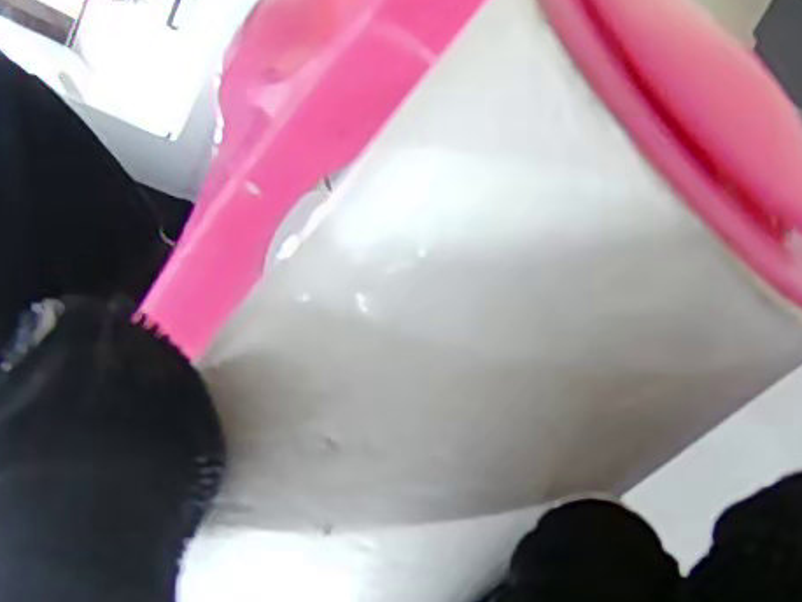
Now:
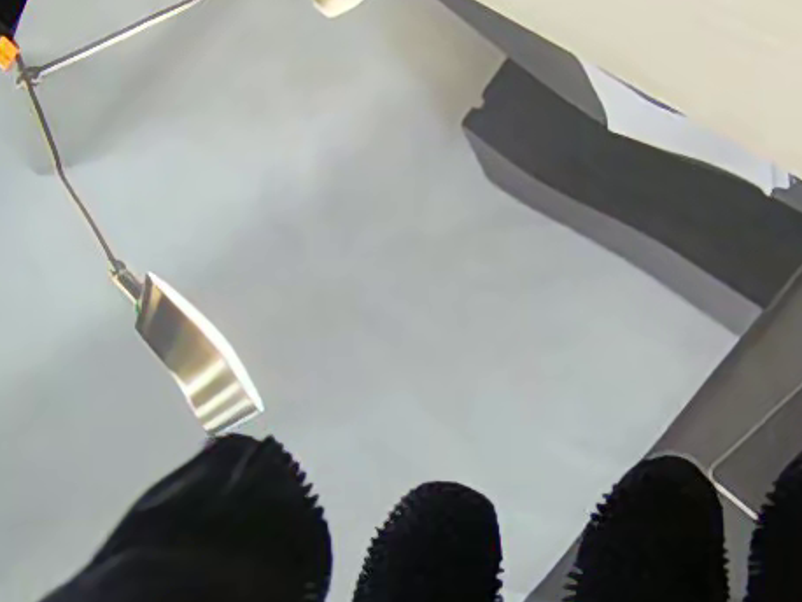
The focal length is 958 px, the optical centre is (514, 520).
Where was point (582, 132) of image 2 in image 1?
out of view
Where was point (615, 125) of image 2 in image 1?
out of view
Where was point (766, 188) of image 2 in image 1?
out of view
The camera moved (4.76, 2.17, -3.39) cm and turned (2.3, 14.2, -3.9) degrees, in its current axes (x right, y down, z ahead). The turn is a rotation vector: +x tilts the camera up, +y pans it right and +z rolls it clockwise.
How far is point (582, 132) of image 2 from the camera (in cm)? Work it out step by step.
In image 1: out of view, so can't triangulate
Estimated depth: about 74.6 cm
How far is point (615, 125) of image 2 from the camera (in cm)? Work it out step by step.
In image 1: out of view, so can't triangulate
Estimated depth: about 73.0 cm
